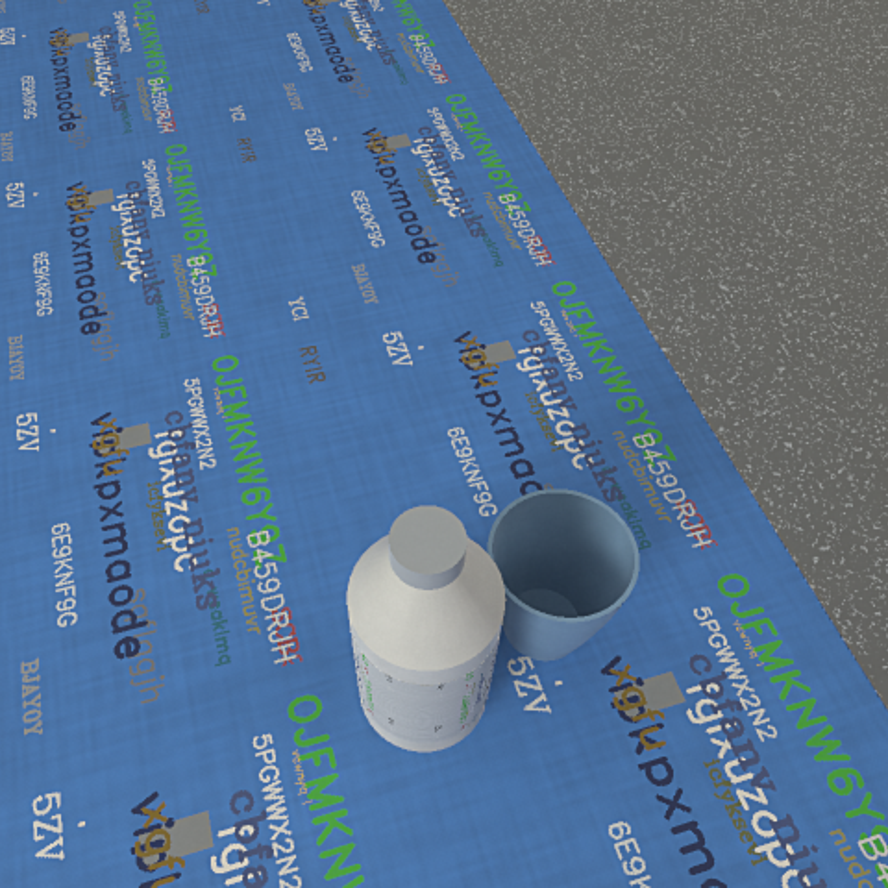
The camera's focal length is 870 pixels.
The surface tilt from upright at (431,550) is 90 deg.
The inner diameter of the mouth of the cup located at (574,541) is 7 cm.
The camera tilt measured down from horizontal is 54 deg.
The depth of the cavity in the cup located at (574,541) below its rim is 8 cm.
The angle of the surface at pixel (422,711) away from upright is 0 deg.
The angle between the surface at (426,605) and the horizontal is 56 deg.
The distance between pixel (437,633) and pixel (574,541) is 14 cm.
